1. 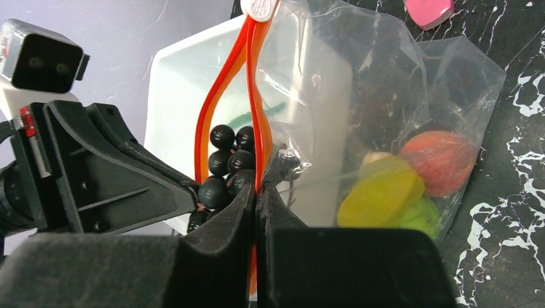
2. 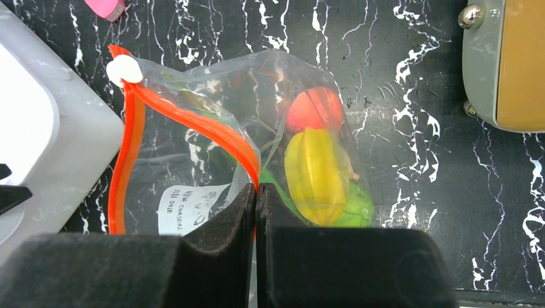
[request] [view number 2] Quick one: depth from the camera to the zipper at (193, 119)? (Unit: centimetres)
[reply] Its depth is about 16.5 centimetres.
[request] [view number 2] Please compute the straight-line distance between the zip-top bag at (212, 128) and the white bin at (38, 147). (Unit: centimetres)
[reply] My estimate is 22.2 centimetres.
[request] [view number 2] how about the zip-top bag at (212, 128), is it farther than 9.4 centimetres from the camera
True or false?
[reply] True.
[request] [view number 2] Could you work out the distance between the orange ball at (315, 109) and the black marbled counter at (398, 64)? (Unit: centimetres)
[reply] Somewhere around 11.3 centimetres.
